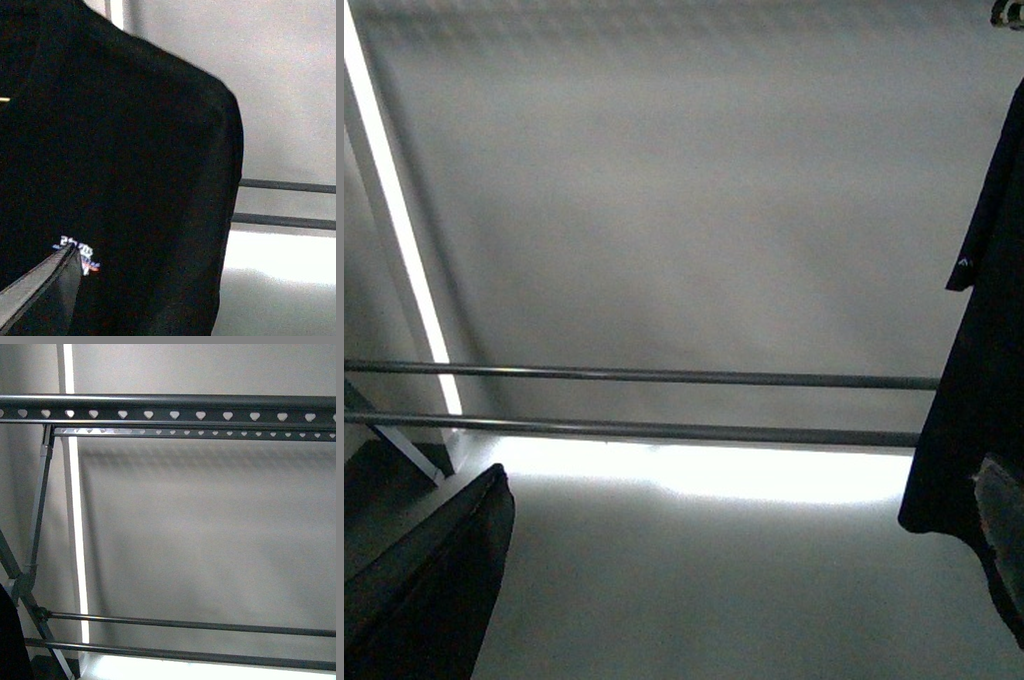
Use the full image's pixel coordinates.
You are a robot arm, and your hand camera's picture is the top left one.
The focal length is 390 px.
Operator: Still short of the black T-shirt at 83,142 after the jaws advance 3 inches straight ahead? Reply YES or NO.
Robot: YES
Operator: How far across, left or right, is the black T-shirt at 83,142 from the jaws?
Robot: left by 3.4 inches
